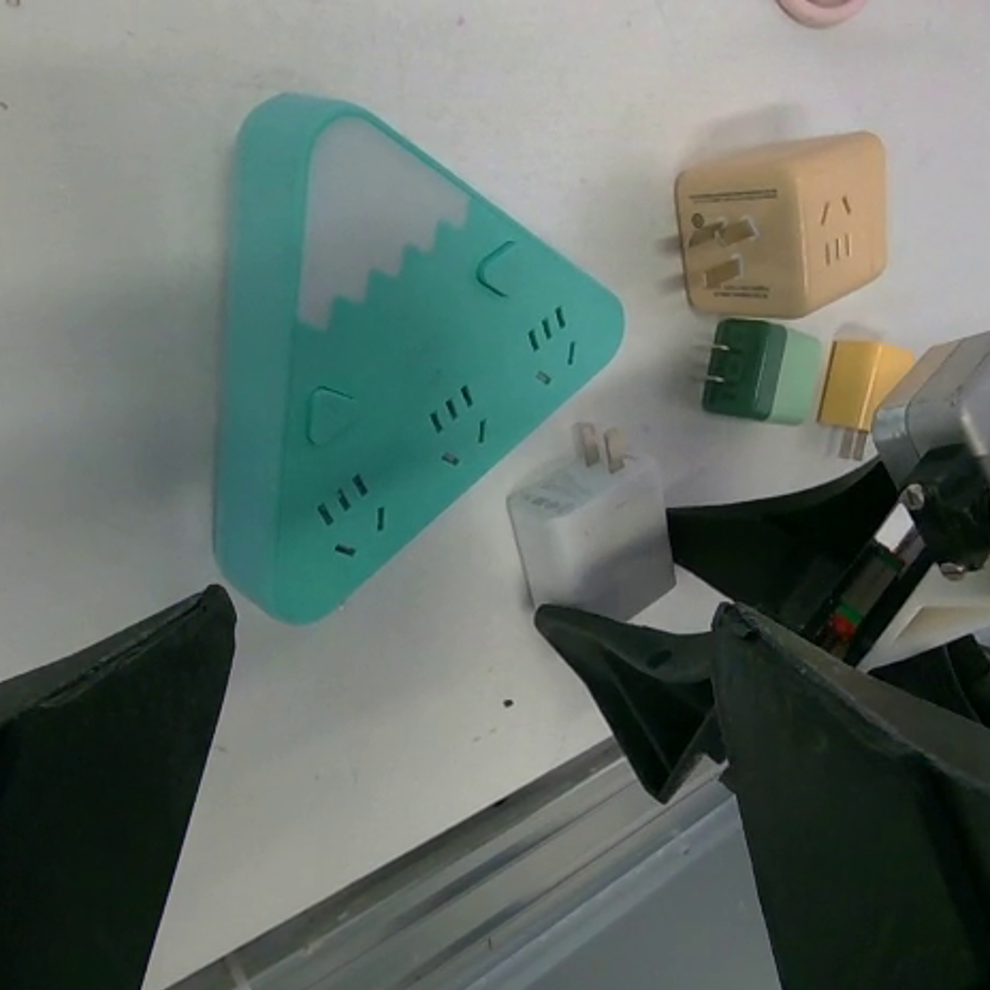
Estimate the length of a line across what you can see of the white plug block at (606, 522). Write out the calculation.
True size ≈ 5.8 cm
Opposite edges: (514, 535), (664, 514)
Apparent size = √((664 - 514)² + (535 - 514)²) = 151 px
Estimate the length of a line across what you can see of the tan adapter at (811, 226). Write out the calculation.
True size ≈ 7.5 cm
Opposite edges: (680, 243), (884, 217)
Apparent size = √((884 - 680)² + (243 - 217)²) = 206 px
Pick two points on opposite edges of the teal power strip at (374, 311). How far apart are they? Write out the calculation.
True size ≈ 11.5 cm
Opposite edges: (216, 522), (468, 186)
Apparent size = √((468 - 216)² + (522 - 186)²) = 420 px
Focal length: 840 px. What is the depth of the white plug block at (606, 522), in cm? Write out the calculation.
Depth = focal length × true size / apparent size = 840 × 5.8 / 151 = 32.3 cm
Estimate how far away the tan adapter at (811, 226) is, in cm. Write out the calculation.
Depth = focal length × true size / apparent size = 840 × 7.5 / 206 = 30.6 cm
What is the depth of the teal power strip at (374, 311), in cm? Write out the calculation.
Depth = focal length × true size / apparent size = 840 × 11.5 / 420 = 23.0 cm
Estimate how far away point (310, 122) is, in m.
0.185
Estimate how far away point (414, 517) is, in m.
0.249
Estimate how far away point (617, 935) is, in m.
0.411
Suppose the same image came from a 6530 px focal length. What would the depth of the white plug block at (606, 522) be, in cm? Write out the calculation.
Depth = focal length × true size / apparent size = 6530 × 5.8 / 151 = 250.8 cm
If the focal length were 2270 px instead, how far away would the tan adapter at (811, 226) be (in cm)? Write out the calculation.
Depth = focal length × true size / apparent size = 2270 × 7.5 / 206 = 82.6 cm
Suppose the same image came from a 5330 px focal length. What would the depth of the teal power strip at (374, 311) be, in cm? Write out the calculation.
Depth = focal length × true size / apparent size = 5330 × 11.5 / 420 = 145.9 cm
